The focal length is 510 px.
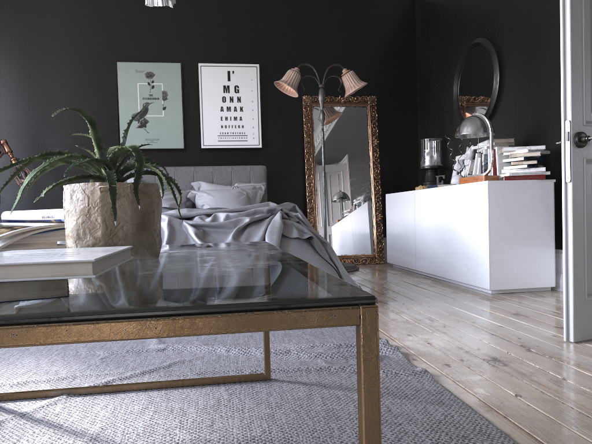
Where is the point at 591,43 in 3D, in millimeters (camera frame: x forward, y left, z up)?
(2532, -1458, 935)

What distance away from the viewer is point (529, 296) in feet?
12.6

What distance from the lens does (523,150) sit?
3.99 m

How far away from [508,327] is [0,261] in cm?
275

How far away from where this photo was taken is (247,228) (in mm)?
3873

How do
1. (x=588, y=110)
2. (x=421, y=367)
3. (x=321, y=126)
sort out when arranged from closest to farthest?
(x=421, y=367)
(x=588, y=110)
(x=321, y=126)

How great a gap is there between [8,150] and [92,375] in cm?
417

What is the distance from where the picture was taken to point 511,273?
3970 mm

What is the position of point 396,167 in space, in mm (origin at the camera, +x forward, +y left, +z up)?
(6847, -1340, 867)

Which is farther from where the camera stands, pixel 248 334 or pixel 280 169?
pixel 280 169

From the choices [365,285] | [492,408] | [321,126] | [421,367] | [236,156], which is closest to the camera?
[492,408]

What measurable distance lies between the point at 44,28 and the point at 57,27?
151 millimetres

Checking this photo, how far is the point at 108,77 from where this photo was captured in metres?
6.25

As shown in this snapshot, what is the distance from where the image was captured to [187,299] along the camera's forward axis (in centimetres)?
65

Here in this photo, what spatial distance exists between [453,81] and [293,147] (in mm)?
2079

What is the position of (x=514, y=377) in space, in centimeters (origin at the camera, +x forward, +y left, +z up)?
(203, -86, -57)

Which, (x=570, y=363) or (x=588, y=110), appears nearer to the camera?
(x=570, y=363)

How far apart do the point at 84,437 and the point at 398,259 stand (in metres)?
4.74

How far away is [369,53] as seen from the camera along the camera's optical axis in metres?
6.75

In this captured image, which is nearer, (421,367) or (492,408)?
(492,408)

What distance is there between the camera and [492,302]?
3.65 metres

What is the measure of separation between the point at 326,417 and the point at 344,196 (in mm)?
5086

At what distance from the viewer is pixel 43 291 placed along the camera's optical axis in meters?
0.69
